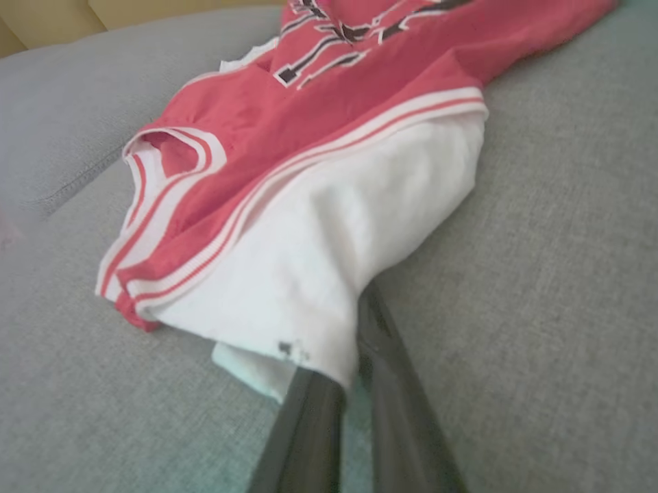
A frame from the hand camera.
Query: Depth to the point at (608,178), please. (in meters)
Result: 0.117 m.
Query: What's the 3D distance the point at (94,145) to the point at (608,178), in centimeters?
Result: 51.4 cm.
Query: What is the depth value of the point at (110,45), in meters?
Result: 0.726 m.
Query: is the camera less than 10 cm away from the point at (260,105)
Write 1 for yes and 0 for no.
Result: 0
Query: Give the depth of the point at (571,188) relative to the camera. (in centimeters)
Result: 11.8 cm.
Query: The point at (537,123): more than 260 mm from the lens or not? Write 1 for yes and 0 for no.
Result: 0
